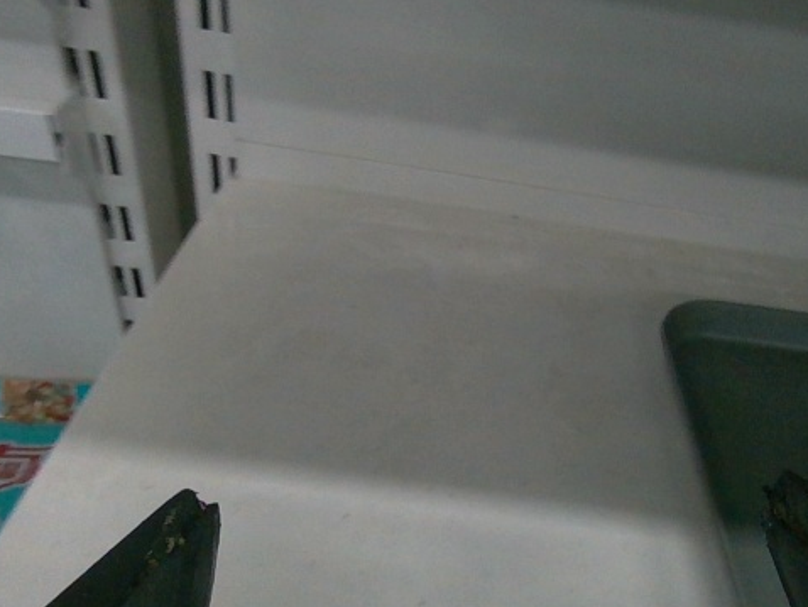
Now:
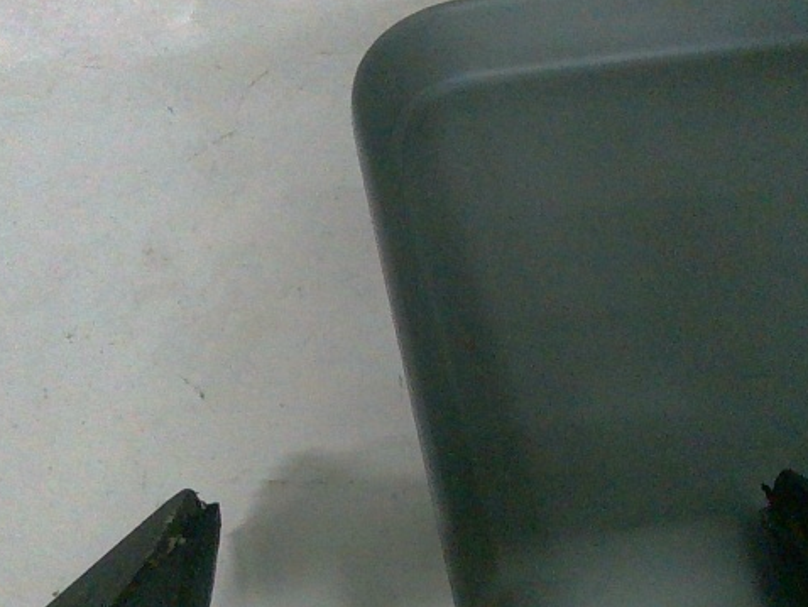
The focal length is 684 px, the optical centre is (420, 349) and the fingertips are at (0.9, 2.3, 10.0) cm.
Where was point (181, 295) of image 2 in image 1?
[568, 390]
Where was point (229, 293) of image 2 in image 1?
[590, 395]
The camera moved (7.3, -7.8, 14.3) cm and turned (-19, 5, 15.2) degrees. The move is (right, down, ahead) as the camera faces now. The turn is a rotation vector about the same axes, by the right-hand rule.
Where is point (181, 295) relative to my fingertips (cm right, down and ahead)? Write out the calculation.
Same point in image 1: (568, 390)
Lens distortion: small
Without the rotation = (568, 390) rotated by (19, -5, -15.2) degrees = (487, 128)
Shift in x = 487 − 181 = 306 px
Pixels from centre = 487 − 420 = 67 px
Depth = (focal length × move right − pixels from centre × move ahead) / shift = (684 × 7.3 − 67 × 14.3) / 306 = (4993.2 − 958.1) / 306 = 4035.1 / 306 = 13.2 cm
Right of the camera = (x − centre x) × depth / focal length = (181 − 420) × 13.2 / 684 = -4.6 cm
Down from the camera = (y − centre y) × depth / focal length = (295 − 349) × 13.2 / 684 = -1.0 cm
Offset = (right, down, depth) − fingertips = (-4.6, -1.0, 13.2) − (0.9, 2.3, 10.0) = (-5.5, -3.3, 3.2) cm
Would the fingertips close on that exact spot? no
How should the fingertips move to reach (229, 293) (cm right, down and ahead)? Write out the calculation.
Same point in image 1: (590, 395)
Lens distortion: small
Without the rotation = (590, 395) rotated by (19, -5, -15.2) degrees = (509, 127)
Shift in x = 509 − 229 = 280 px
Pixels from centre = 509 − 420 = 89 px
Depth = (focal length × move right − pixels from centre × move ahead) / shift = (684 × 7.3 − 89 × 14.3) / 280 = (4993.2 − 1272.7) / 280 = 3720.5 / 280 = 13.3 cm
Right of the camera = (x − centre x) × depth / focal length = (229 − 420) × 13.3 / 684 = -3.7 cm
Down from the camera = (y − centre y) × depth / focal length = (293 − 349) × 13.3 / 684 = -1.1 cm
Offset = (right, down, depth) − fingertips = (-3.7, -1.1, 13.3) − (0.9, 2.3, 10.0) = (-4.6, -3.4, 3.3) cm
Would the fingertips close on that exact spot? no
